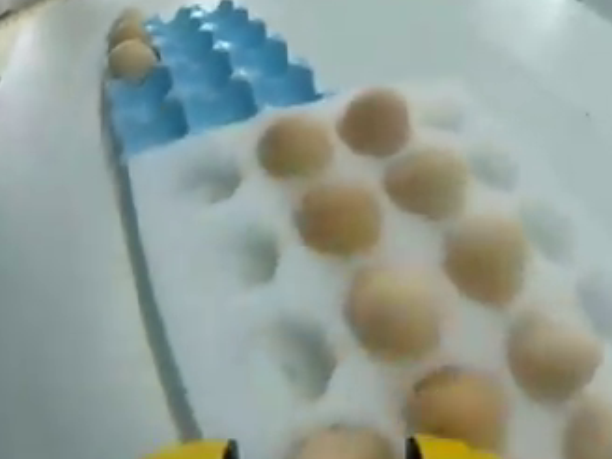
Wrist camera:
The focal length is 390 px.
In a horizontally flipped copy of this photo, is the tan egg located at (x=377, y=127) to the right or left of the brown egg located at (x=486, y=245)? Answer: Right
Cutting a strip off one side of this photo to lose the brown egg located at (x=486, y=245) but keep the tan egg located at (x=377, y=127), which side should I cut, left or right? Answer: Right
